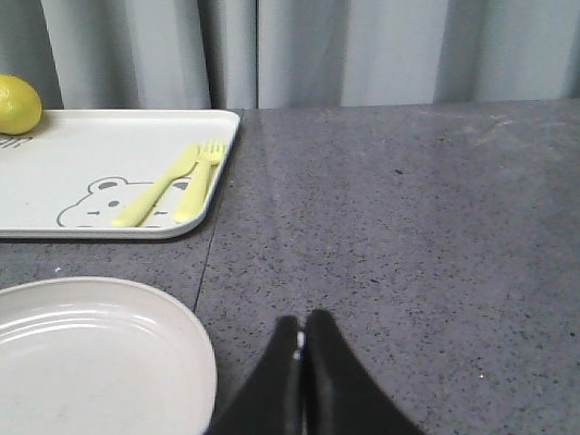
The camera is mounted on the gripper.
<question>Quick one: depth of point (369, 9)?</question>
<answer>Roughly 65.2 cm from the viewpoint.</answer>
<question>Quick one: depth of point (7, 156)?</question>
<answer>Roughly 57.3 cm from the viewpoint.</answer>
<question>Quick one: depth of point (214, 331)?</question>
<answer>Roughly 34.5 cm from the viewpoint.</answer>
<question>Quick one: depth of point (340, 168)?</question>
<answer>Roughly 53.6 cm from the viewpoint.</answer>
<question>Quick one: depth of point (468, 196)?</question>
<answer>Roughly 47.8 cm from the viewpoint.</answer>
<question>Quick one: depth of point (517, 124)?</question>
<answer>Roughly 61.9 cm from the viewpoint.</answer>
